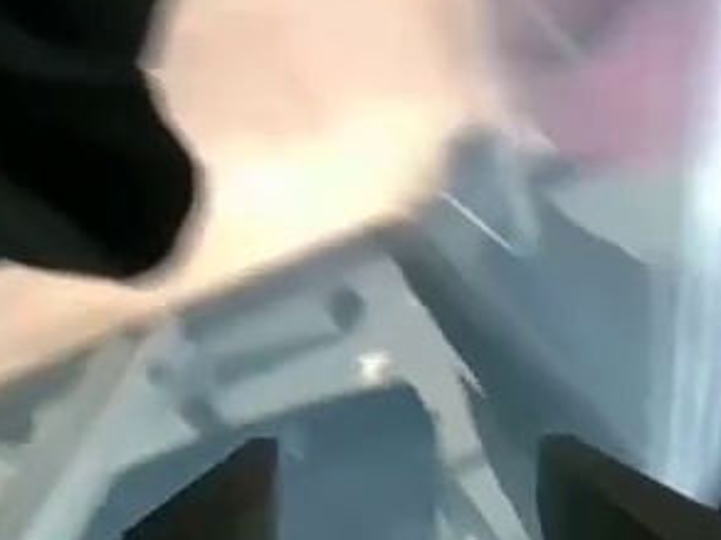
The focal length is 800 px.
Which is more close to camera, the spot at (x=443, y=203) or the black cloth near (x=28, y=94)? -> black cloth near (x=28, y=94)
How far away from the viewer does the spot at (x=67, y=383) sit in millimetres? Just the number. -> 270
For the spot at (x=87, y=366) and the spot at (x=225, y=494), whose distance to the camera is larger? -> spot at (x=87, y=366)
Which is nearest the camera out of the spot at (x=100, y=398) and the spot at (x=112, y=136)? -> spot at (x=112, y=136)
